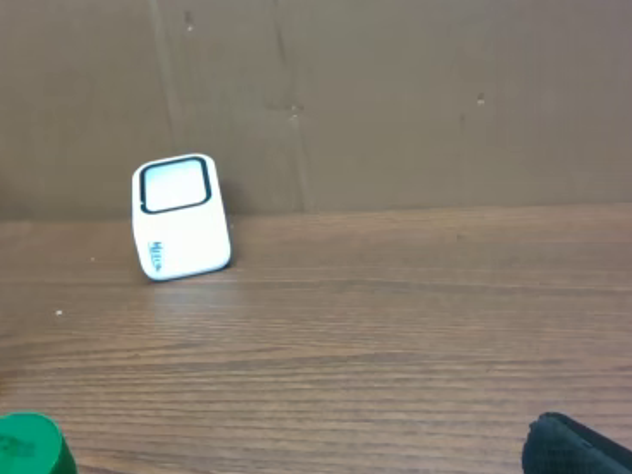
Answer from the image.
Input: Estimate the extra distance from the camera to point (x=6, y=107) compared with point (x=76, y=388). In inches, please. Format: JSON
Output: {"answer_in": 11.1}
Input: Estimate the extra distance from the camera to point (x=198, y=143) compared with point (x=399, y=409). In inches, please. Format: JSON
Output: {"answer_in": 11.5}
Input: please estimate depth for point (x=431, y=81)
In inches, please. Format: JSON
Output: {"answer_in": 22.3}
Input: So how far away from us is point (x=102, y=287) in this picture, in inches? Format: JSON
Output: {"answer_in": 21.4}
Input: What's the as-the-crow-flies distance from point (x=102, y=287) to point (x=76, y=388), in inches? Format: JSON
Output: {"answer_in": 6.2}
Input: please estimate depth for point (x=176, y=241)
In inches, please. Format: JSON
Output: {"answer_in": 20.7}
